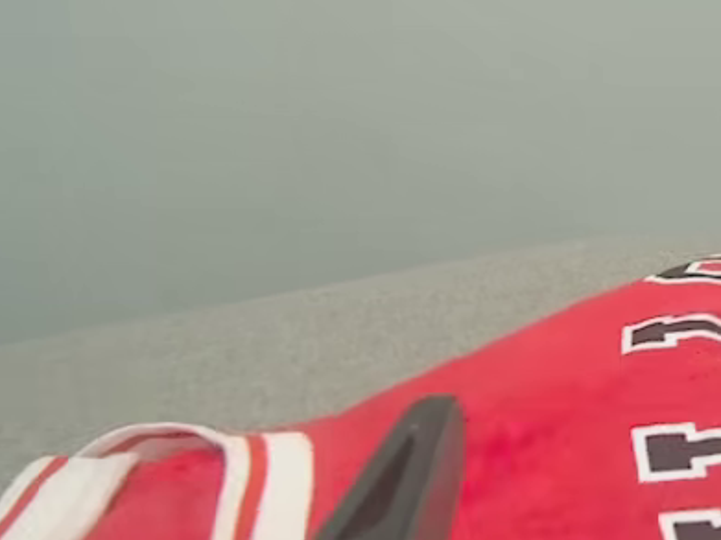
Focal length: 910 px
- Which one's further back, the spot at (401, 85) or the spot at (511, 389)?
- the spot at (401, 85)
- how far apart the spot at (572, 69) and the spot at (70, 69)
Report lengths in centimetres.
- 31.8 centimeters
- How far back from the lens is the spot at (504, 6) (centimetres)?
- 61.7 centimeters
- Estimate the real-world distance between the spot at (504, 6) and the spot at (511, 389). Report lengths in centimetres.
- 48.2 centimeters
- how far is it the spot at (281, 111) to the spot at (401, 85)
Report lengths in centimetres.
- 8.0 centimeters
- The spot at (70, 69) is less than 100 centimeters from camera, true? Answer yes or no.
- yes
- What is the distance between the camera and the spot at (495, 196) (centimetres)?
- 68.2 centimeters
